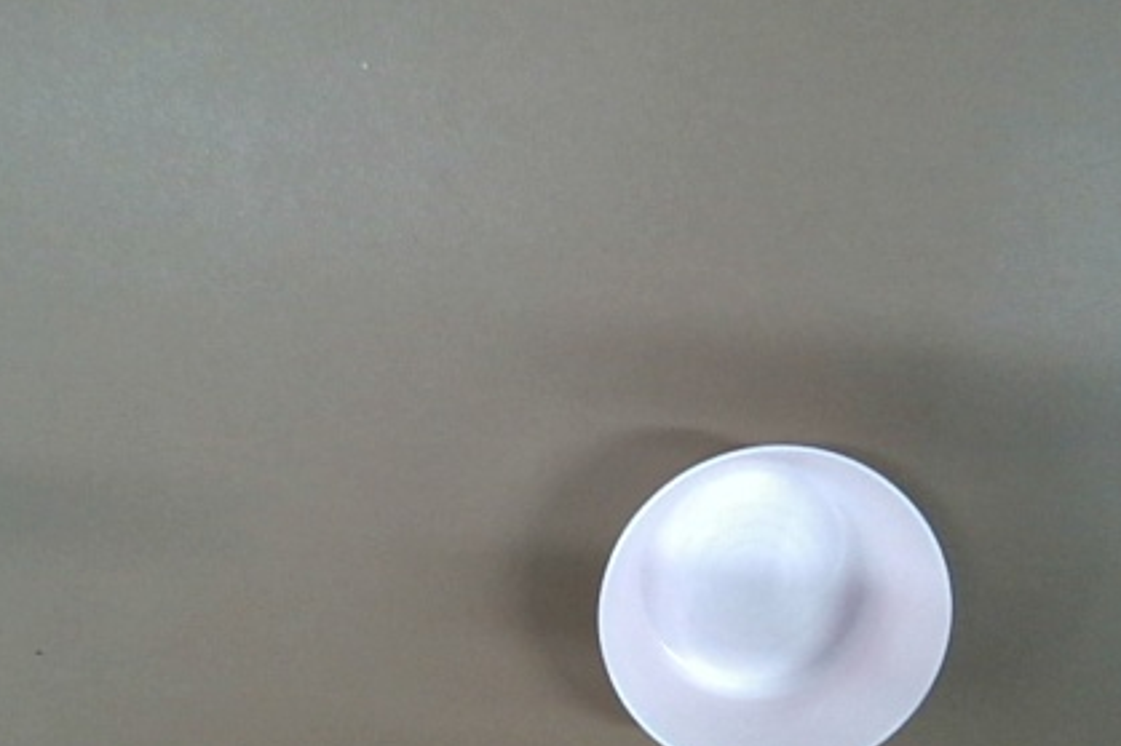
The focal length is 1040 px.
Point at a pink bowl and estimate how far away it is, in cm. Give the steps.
Position in the image: (771, 610)
Endpoints: (651, 736), (897, 490)
Span in the image = √((897 - 651)² + (736 - 490)²) = 348 px
True span ≈ 12.1 cm
Distance from the camera = focal length × true span / span in the image = 1040 × 12.1 / 348 = 36.2 cm
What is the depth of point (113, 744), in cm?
41.2
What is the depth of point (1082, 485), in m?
0.386
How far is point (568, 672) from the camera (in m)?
0.404
